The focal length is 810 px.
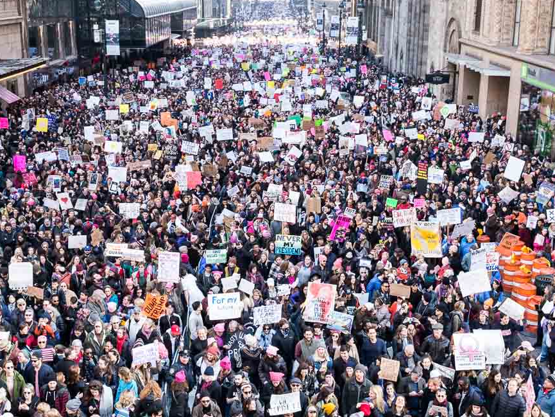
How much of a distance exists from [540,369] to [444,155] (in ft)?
43.3

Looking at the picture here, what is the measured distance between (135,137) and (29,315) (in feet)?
52.2

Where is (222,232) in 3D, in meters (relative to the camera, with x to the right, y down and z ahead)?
(-1.18, 0.53, 17.44)

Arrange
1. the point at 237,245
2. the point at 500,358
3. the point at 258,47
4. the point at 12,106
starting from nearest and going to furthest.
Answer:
the point at 500,358 → the point at 237,245 → the point at 12,106 → the point at 258,47

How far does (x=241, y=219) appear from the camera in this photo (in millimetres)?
18032

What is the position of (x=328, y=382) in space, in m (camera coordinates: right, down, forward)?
(0.64, 2.19, 10.25)

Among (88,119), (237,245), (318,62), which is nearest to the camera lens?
(237,245)

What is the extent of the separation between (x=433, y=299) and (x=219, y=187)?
9.43 meters

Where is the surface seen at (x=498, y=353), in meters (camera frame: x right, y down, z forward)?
(2.97, 1.95, 11.05)

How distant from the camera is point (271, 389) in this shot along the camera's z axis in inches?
428

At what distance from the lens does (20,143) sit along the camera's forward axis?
2657 cm

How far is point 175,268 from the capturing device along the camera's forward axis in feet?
45.6

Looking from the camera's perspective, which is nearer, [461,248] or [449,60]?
[461,248]

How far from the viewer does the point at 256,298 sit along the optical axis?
1303 centimetres

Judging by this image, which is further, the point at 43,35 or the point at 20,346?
the point at 43,35

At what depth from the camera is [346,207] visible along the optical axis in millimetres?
18254

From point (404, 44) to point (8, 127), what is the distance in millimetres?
32525

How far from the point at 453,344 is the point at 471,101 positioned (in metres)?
30.5

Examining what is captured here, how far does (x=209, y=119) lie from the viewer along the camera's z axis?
3169cm

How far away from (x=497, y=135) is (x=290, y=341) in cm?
1596

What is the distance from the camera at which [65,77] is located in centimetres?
5247

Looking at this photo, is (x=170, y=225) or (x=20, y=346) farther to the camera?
(x=170, y=225)

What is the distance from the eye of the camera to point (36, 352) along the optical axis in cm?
1087
